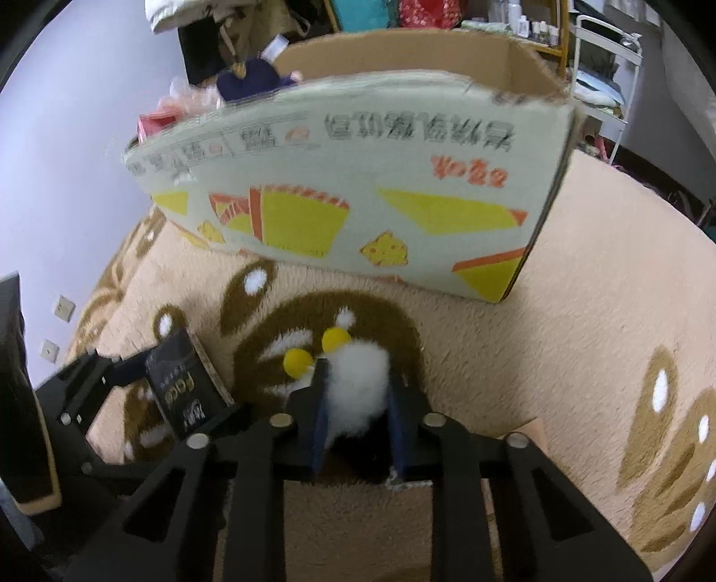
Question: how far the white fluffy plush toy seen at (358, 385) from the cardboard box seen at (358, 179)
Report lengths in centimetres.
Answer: about 8.1 centimetres

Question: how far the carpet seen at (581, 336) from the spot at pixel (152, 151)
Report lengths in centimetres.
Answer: about 26.0 centimetres

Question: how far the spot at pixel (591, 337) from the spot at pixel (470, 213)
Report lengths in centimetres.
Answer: about 11.4 centimetres

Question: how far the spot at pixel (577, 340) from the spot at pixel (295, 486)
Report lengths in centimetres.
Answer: about 17.7 centimetres

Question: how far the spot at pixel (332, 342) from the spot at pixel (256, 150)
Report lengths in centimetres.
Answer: about 9.9 centimetres

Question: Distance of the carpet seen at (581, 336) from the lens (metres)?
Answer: about 0.120 metres

